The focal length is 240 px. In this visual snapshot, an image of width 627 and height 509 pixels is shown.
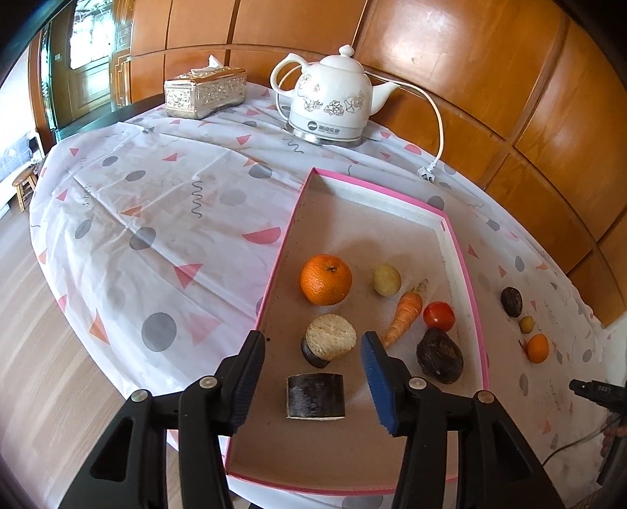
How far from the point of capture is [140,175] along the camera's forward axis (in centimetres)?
24.8

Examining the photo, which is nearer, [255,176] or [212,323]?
[212,323]

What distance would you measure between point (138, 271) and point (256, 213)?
0.132 m

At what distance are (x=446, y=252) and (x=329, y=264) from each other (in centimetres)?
17.5

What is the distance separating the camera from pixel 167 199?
9.07 inches

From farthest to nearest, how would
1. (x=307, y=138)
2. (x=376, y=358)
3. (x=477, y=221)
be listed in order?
1. (x=307, y=138)
2. (x=477, y=221)
3. (x=376, y=358)

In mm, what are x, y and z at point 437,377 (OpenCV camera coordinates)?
(93, 77, 149)

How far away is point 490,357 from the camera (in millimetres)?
199

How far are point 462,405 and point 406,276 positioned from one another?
180mm

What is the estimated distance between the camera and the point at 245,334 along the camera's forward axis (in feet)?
0.542

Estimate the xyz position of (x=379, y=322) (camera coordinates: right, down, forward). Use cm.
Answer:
(5.7, 4.1, 19.3)

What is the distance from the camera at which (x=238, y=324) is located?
168mm

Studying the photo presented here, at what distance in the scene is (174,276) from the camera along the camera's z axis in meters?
0.177

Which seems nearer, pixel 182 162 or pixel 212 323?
pixel 212 323

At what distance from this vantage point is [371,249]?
0.795 feet

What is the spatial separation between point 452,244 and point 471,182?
0.954 feet

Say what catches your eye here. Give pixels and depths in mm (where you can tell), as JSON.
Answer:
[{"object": "dark cut cylinder", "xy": [315, 396], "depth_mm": 118}, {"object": "pink-rimmed tray", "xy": [280, 264]}]

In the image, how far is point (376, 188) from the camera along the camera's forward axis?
10.75 inches
